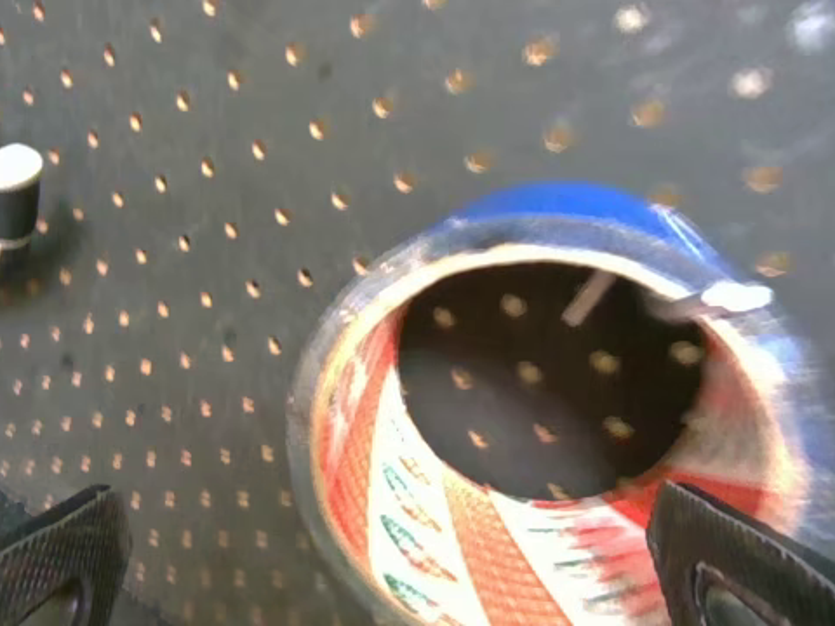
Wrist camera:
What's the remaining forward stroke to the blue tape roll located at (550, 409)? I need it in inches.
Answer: Around 2 inches.
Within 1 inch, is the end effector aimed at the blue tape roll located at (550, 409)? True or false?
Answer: False.
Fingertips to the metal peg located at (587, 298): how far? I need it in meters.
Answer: Around 0.07 meters.
